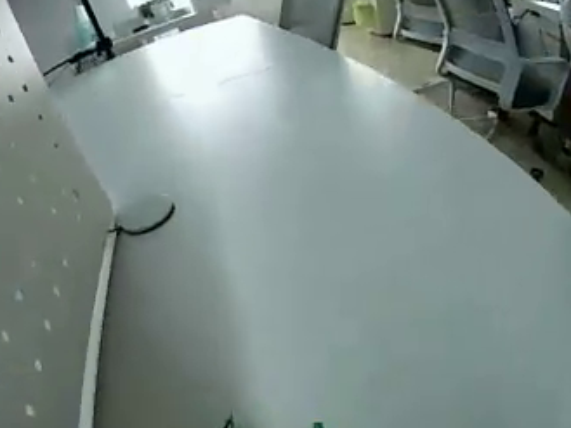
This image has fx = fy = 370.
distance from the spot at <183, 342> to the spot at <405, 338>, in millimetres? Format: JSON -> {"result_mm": 123}
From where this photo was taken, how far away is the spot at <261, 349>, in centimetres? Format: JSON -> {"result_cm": 18.4}
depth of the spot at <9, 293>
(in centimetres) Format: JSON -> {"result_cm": 13.4}
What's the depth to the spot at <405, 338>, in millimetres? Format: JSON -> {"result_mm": 174}
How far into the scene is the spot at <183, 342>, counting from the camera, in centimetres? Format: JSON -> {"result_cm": 19.5}
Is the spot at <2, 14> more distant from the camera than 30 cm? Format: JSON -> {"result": false}
